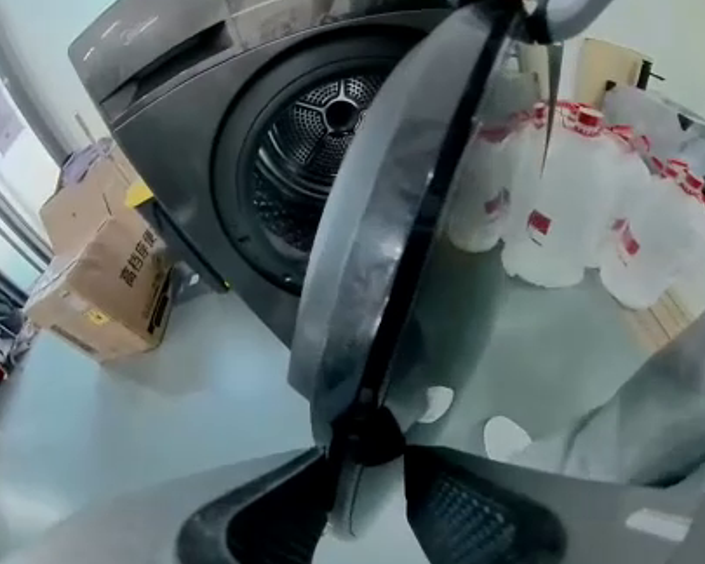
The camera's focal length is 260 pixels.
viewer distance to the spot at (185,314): 108.0cm.
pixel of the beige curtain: Beige curtain not found.
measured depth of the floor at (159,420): 74.8cm.
